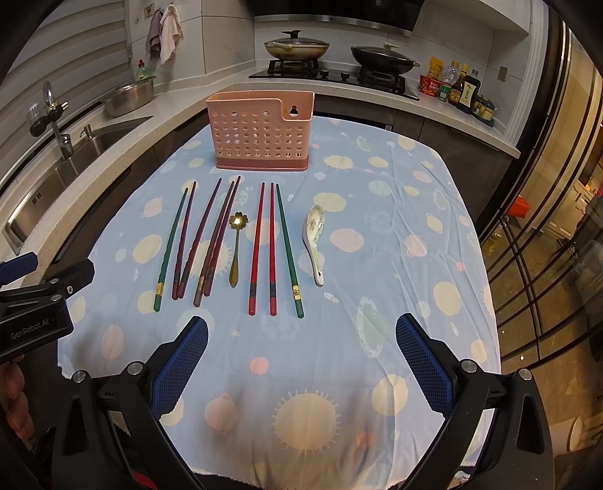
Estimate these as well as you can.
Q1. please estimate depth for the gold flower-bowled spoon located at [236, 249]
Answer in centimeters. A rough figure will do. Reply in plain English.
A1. The distance between the lens and the gold flower-bowled spoon located at [236, 249] is 31 cm.

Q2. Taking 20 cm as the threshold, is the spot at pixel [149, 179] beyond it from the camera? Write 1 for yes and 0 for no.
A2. 1

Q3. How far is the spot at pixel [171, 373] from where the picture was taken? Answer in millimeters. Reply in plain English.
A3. The estimated depth of the spot at pixel [171, 373] from the camera is 70 mm.

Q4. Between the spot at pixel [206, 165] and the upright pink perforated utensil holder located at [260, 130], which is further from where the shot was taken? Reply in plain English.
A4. In this photo, of the upright pink perforated utensil holder located at [260, 130] and the spot at pixel [206, 165], the more distant one is the spot at pixel [206, 165].

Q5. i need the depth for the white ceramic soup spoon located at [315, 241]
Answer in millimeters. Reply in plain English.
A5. Seen from the camera, the white ceramic soup spoon located at [315, 241] lies at a depth of 322 mm.

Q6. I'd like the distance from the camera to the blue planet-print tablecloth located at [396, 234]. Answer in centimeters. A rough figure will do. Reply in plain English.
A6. The blue planet-print tablecloth located at [396, 234] sits 34 cm from the camera.

